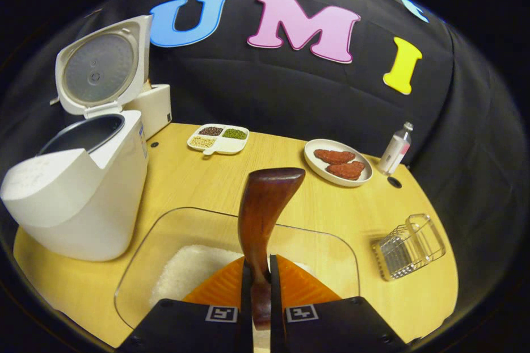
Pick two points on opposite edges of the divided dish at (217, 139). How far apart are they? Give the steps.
Real span ≈ 16.2 cm
Edges: (188, 139), (247, 139)
Span in the image = 247 − 188 = 59 px
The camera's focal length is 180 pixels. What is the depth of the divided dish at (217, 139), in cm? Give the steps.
Depth = focal length × real span ÷ span in the image = 180 × 16.2 ÷ 59 = 49.4 cm
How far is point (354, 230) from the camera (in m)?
0.29
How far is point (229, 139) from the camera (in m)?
0.47
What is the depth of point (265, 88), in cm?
54.5
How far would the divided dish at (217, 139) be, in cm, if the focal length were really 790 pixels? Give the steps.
Depth = focal length × real span ÷ span in the image = 790 × 16.2 ÷ 59 = 216.9 cm
